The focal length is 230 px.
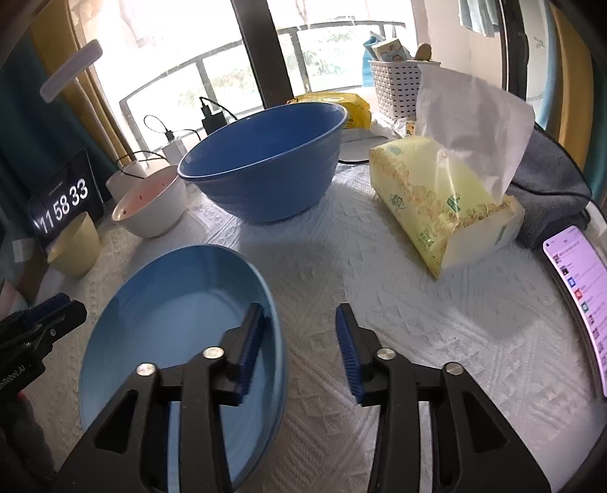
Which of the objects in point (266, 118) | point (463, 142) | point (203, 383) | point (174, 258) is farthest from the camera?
point (266, 118)

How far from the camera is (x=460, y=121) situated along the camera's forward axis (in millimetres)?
122

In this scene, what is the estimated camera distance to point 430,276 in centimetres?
14.7

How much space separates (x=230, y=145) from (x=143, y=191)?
0.167 metres

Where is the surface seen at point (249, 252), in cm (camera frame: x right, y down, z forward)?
(-4.6, 0.4, 21.0)

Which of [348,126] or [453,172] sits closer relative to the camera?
[453,172]

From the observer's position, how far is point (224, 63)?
130.1 cm

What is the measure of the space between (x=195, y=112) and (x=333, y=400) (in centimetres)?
206.4

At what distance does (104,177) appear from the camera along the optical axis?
36.7cm

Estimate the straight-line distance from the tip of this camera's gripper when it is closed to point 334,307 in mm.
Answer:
33

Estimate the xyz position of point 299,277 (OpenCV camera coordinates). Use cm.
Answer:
(-0.1, 2.3, 17.9)

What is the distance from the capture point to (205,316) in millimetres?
161

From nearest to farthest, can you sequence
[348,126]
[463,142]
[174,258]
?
[463,142] → [174,258] → [348,126]

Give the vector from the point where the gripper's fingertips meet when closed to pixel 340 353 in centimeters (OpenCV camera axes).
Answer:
(2.3, 2.8, 0.2)

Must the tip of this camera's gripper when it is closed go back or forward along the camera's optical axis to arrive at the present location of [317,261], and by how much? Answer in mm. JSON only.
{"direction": "forward", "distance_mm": 55}

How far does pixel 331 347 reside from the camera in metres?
0.135

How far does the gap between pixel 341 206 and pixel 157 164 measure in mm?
419

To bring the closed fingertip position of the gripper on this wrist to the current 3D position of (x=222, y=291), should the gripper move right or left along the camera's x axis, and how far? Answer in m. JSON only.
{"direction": "left", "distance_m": 0.060}

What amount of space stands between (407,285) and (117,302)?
247 millimetres

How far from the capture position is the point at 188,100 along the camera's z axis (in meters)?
1.448

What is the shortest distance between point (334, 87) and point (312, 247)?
1.980 m

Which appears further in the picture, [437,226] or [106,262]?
[106,262]

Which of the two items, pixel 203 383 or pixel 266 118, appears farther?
pixel 266 118

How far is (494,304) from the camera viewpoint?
4.56 inches

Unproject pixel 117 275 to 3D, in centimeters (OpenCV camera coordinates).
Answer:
(-24.4, 3.7, 24.1)

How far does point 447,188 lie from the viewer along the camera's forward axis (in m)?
0.129

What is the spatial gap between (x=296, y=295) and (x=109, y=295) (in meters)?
0.246
